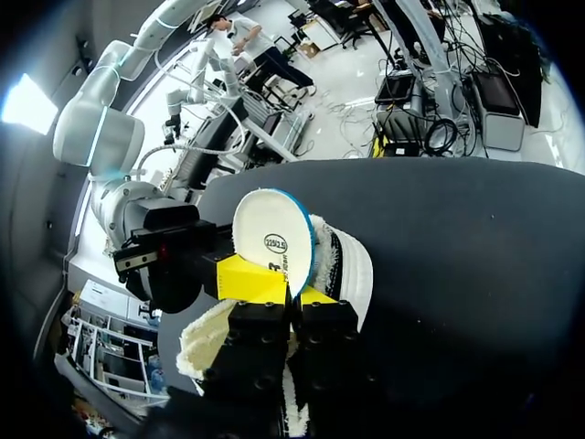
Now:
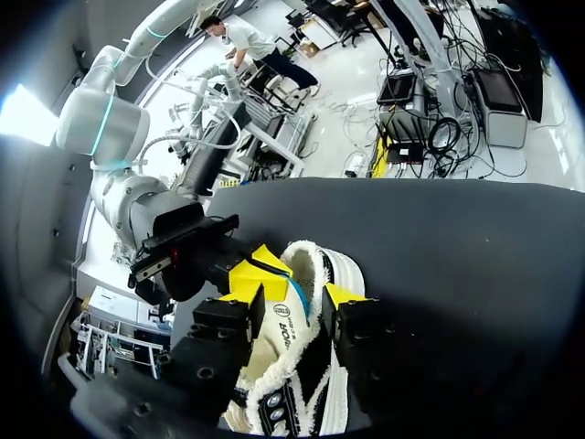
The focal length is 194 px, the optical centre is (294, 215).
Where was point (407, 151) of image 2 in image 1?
[403, 151]
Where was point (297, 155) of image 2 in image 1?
[293, 152]
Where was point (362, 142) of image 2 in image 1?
[358, 141]
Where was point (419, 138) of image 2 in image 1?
[415, 138]
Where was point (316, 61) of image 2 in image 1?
[316, 62]
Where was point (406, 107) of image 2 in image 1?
[403, 107]
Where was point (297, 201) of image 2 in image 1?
[292, 183]
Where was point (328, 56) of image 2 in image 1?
[328, 57]
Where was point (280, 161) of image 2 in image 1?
[275, 158]
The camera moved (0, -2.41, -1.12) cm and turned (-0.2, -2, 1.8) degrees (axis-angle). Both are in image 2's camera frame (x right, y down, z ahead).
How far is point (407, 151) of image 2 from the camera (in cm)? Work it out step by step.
In image 1: (403, 151)
Lens distortion: too large to triangulate
Depth by eye ≈ 84.3 cm
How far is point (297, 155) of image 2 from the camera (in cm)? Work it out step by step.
In image 1: (293, 152)
Lens distortion: small
With the camera's turn undone = (293, 152) rotated by (0.2, 2, -1.8) degrees = (298, 151)
Parallax in y = 151 - 155 = -4 px, too small to triangulate
Depth by eye ≈ 171.9 cm
